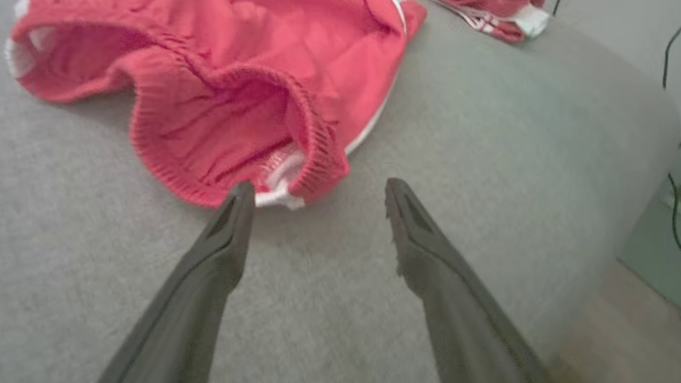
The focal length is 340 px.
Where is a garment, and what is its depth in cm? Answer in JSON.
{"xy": [221, 57], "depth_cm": 16.0}
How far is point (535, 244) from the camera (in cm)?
19.5
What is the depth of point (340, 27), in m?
0.24
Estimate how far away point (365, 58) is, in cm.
20.6
